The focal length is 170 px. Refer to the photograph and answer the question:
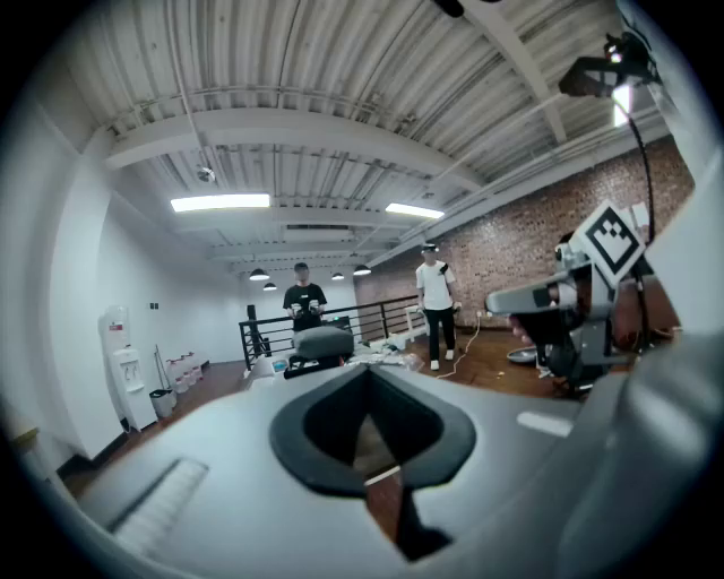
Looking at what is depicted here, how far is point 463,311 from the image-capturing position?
11.576ft

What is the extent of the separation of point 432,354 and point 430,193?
2.31 m

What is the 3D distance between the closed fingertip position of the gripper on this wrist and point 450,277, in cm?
236.7

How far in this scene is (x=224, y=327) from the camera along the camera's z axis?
392.8cm

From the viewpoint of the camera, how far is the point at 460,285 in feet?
11.54

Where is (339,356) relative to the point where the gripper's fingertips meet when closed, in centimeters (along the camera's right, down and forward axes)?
(-12.4, 32.7, 75.3)

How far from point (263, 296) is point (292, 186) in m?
4.32

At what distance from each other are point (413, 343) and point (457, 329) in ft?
3.84

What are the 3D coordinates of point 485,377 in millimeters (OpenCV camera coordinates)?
(1410, 1044, 1547)

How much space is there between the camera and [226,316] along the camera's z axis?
413.7 cm

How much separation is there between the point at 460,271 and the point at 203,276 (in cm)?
591.0

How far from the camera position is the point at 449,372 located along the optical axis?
6.251 feet

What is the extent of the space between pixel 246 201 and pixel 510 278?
418.6 centimetres

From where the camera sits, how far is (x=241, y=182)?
1.92 meters

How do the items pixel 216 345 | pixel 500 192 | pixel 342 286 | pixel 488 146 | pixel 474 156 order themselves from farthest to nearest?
pixel 342 286 > pixel 216 345 > pixel 500 192 > pixel 474 156 > pixel 488 146

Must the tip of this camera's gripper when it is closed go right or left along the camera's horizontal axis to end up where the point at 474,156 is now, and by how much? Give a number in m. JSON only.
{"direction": "right", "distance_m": 1.728}

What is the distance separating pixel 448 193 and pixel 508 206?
46.95 inches

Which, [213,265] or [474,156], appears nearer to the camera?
[474,156]

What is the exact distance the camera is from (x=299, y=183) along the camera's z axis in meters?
2.29

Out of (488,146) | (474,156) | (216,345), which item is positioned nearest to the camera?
(488,146)

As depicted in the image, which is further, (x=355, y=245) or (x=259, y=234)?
(x=355, y=245)

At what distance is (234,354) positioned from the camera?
424.1cm

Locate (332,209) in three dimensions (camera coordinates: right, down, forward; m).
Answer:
(-0.585, -1.494, 3.158)

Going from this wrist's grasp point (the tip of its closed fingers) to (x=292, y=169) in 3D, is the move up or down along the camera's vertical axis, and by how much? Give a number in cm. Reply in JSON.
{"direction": "up", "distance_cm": 163.9}

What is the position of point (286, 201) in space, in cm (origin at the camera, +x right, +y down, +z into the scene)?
(-131.5, -147.2, 267.2)

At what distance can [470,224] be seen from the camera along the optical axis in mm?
3124
